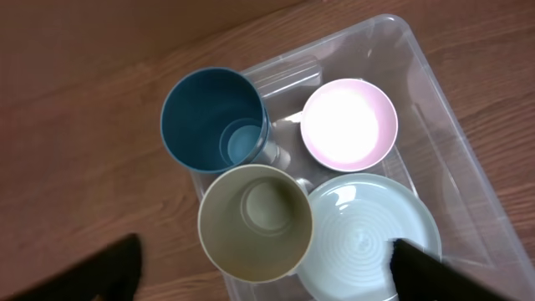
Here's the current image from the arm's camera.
how much further does the gripper need to advance to be level with the light blue plate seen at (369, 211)
[cm]
23.2 cm.

does the gripper need to shift left to line up with the blue cup
yes

left or right of the jaws: the light blue plate
right

How far in the gripper's pointing direction does the blue cup lie beyond the fingertips? [cm]
Around 24.1 cm to go.

